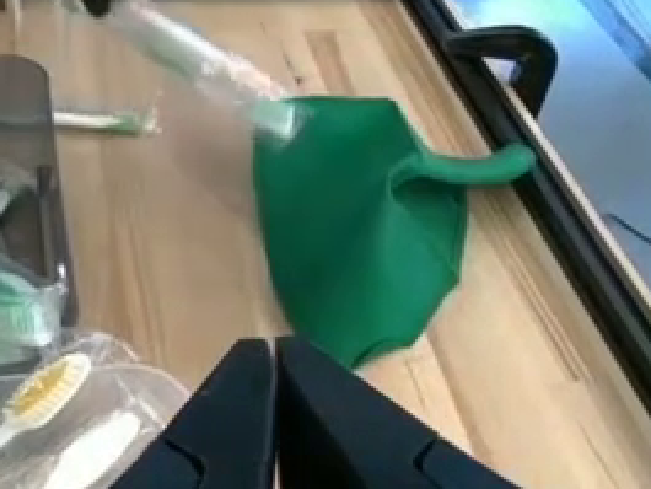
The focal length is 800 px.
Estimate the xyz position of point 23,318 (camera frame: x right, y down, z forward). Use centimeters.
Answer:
(-10.5, 2.6, 26.6)

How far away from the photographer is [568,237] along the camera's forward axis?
0.480 meters

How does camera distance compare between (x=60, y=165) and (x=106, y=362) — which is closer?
(x=106, y=362)

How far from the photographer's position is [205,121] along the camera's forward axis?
0.513 m

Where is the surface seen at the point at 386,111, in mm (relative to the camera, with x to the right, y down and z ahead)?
(35, -79, 481)

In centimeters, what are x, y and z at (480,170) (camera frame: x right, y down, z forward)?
(8.7, -4.3, 47.8)

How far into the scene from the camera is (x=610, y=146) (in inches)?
85.31

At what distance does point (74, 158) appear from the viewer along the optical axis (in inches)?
18.33

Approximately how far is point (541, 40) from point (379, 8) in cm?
13.6

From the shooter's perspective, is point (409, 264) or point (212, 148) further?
point (212, 148)

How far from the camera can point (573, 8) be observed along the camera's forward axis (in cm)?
267.9

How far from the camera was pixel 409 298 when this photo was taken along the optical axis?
1.382 ft

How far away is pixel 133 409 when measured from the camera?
0.259 m

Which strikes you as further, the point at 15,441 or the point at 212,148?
the point at 212,148

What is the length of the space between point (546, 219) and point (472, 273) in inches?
2.62

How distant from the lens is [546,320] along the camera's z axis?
450 mm

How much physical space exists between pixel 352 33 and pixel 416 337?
0.290 meters

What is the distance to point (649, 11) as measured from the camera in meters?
2.760

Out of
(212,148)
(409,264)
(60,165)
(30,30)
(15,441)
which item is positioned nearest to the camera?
(15,441)

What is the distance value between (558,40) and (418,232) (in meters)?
2.264

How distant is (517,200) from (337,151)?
129 millimetres

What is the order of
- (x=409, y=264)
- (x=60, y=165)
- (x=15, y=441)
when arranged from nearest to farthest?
(x=15, y=441)
(x=409, y=264)
(x=60, y=165)

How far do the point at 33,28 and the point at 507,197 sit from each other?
0.348 metres
